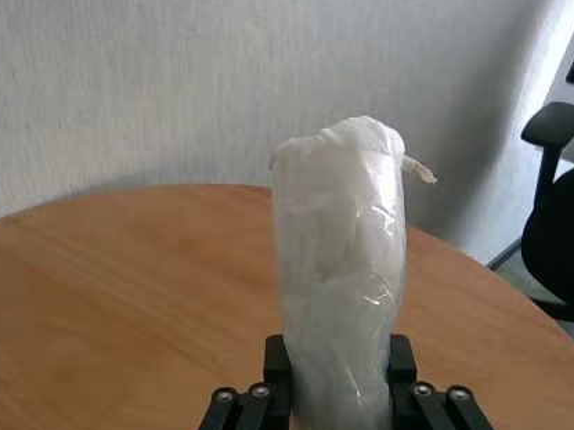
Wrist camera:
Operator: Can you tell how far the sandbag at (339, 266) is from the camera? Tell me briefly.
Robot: From where the picture was taken, the sandbag at (339, 266) is about 154 millimetres away.
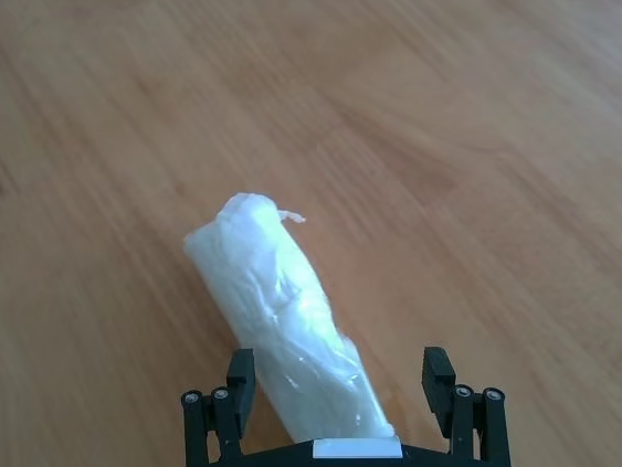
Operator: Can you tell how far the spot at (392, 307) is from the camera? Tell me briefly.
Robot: From where the picture was taken, the spot at (392, 307) is about 228 millimetres away.
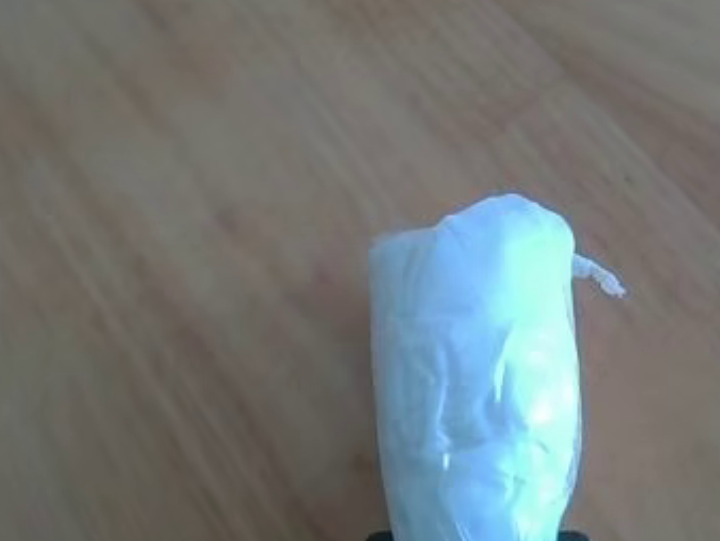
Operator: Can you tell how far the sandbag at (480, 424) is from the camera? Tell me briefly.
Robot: From where the picture was taken, the sandbag at (480, 424) is about 155 millimetres away.
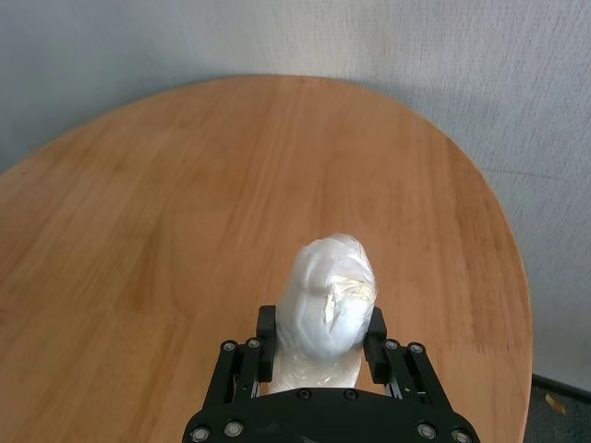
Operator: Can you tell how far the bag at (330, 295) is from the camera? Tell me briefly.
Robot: From where the picture was taken, the bag at (330, 295) is about 138 millimetres away.
